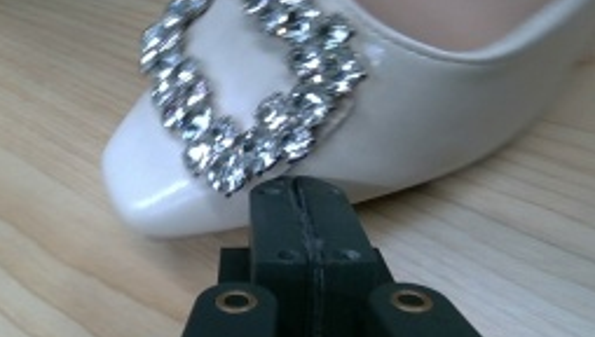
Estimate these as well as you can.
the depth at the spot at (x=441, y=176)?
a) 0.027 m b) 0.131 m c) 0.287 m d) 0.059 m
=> b) 0.131 m
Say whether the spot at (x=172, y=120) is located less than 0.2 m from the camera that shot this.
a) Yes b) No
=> a) Yes
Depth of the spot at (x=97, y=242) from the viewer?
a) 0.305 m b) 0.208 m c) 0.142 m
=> c) 0.142 m
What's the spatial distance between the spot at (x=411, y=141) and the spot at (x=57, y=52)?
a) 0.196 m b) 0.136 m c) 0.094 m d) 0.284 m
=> b) 0.136 m
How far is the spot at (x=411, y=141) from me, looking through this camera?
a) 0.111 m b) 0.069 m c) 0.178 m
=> a) 0.111 m
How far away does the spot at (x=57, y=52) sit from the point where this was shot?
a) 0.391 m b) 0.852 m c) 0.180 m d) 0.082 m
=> c) 0.180 m
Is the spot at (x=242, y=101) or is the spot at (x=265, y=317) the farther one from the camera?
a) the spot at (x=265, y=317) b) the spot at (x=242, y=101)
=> b) the spot at (x=242, y=101)
